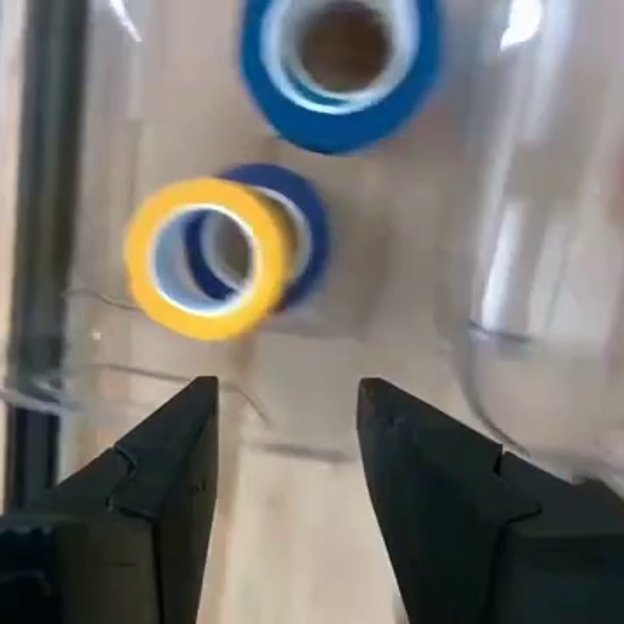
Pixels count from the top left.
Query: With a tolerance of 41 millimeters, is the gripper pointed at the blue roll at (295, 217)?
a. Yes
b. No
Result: a.
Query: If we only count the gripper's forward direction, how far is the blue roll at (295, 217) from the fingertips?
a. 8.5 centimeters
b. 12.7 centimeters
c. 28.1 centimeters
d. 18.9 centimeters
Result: b.
